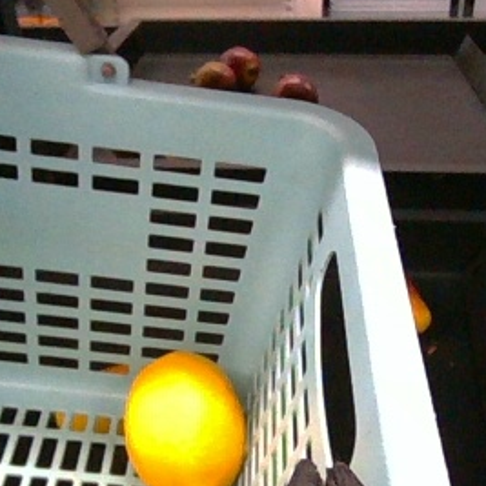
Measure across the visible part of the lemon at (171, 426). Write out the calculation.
Actual span ≈ 6.4 cm
Opposite edges: (122, 426), (246, 426)
Span in pixels = 246 − 122 = 124 px
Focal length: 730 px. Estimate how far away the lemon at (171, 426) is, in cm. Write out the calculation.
Distance from the camera = focal length × actual span ÷ span in pixels = 730 × 6.4 ÷ 124 = 37.7 cm
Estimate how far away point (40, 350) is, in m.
0.419
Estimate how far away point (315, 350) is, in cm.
28.7
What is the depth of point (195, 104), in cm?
33.5
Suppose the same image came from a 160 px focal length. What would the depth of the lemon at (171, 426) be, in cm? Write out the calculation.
Distance from the camera = focal length × actual span ÷ span in pixels = 160 × 6.4 ÷ 124 = 8.3 cm
